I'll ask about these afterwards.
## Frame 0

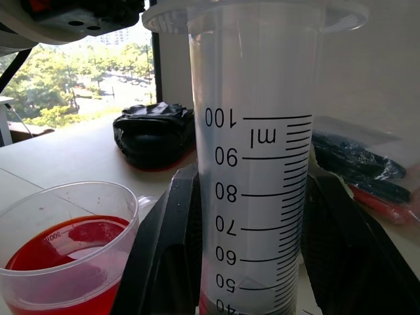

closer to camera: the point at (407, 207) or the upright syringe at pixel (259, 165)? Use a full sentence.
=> From the camera's viewpoint, the closer of the point at (407, 207) and the upright syringe at pixel (259, 165) is the upright syringe at pixel (259, 165).
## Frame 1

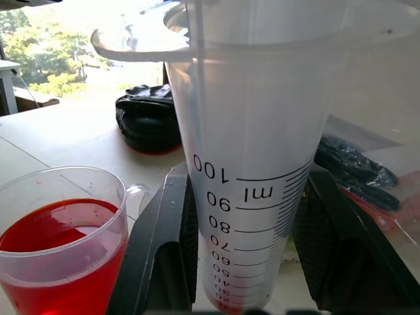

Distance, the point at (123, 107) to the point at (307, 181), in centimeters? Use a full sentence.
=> As the crow flies, the point at (123, 107) to the point at (307, 181) is 44.3 centimeters.
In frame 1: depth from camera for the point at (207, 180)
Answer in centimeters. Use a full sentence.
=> The point at (207, 180) is at a depth of 6.4 centimeters.
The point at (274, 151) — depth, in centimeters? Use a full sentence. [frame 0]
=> The point at (274, 151) is at a depth of 6.4 centimeters.
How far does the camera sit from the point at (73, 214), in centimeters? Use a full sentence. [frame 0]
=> The distance between the lens and the point at (73, 214) is 21.5 centimeters.
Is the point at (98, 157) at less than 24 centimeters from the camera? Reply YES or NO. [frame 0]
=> NO
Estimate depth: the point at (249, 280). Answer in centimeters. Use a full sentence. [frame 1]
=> The point at (249, 280) appears at a camera distance of 8.5 centimeters.
